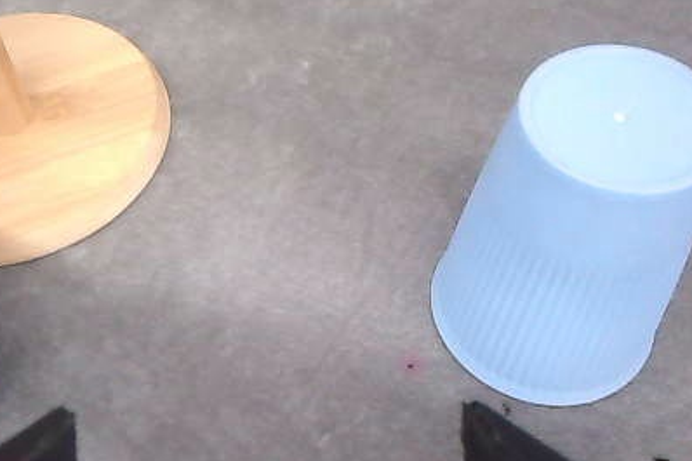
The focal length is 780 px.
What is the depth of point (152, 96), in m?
0.376
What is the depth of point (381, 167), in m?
0.359
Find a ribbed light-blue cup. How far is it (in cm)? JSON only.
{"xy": [562, 261], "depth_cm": 23.6}
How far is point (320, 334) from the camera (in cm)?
31.3
